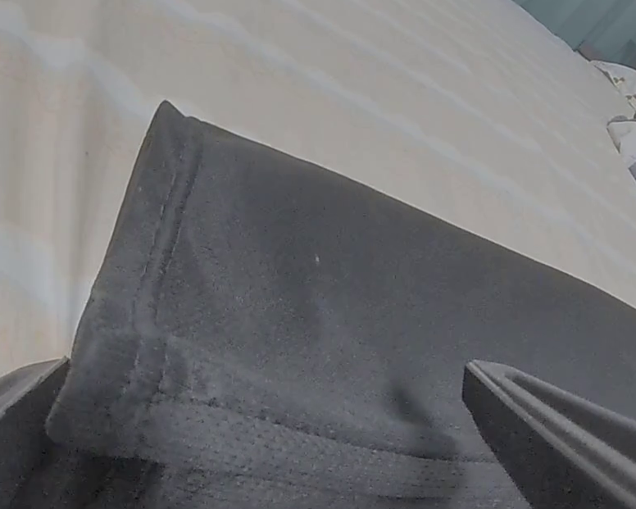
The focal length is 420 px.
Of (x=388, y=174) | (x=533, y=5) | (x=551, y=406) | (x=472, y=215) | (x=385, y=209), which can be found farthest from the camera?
(x=533, y=5)

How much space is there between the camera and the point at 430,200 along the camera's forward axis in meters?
0.200

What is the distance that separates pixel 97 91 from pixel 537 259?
0.229 metres

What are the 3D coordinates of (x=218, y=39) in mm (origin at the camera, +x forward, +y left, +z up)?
(178, 46, 99)

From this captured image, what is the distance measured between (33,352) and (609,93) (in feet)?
4.326

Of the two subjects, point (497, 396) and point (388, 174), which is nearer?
point (497, 396)

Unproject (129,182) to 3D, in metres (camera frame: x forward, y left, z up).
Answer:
(0.118, 0.056, 0.020)

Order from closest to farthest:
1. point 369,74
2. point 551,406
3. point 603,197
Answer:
point 551,406 < point 369,74 < point 603,197

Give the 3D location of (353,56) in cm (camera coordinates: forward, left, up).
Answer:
(24.2, -2.4, 12.0)

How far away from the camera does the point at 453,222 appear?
0.658 feet

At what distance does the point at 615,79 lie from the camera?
3.924ft

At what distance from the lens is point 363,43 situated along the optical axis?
0.860 ft

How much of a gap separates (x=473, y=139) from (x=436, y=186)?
3.22 inches

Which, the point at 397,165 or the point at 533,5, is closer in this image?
the point at 397,165

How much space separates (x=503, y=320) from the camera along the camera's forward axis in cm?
17.1

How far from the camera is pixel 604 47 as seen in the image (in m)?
1.501

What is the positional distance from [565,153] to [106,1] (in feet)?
1.337

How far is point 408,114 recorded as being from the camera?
0.237m

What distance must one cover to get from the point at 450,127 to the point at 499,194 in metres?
0.053

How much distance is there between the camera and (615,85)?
1.181 m

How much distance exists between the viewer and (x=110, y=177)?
0.114 m

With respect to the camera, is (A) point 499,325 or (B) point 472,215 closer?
(A) point 499,325

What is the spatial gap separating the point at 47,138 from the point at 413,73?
24.5cm
